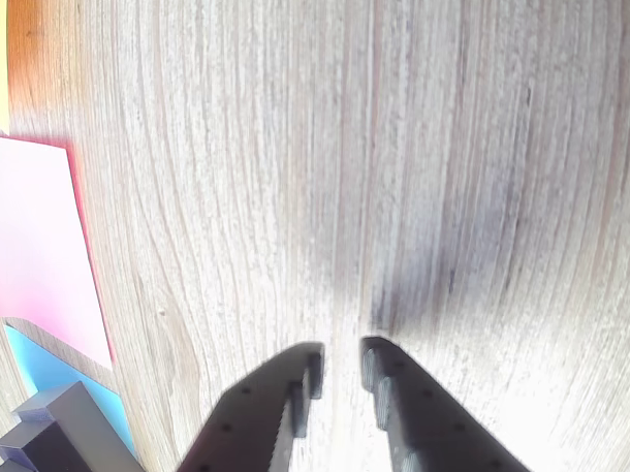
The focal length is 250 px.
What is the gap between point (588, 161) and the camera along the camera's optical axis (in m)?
0.076

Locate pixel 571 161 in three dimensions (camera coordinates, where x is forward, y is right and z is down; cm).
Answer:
(7.7, 7.7, -2.2)

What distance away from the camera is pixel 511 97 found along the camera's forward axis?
7.7 centimetres

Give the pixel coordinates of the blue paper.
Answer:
(55, 372)

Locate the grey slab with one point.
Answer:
[84, 432]

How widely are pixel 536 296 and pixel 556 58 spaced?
0.074 metres

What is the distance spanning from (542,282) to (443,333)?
0.038 meters

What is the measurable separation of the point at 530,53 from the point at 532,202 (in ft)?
0.144

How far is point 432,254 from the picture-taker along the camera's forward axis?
3.78 inches

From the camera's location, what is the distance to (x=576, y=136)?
75mm

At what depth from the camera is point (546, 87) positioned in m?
0.074

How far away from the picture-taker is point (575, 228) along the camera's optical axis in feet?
0.266

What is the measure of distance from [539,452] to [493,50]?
15.1 centimetres

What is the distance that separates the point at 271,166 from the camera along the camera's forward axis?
0.351 ft

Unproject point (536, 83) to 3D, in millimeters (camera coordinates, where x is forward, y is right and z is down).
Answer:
(75, 65, -45)

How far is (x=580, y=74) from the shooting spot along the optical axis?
71 millimetres
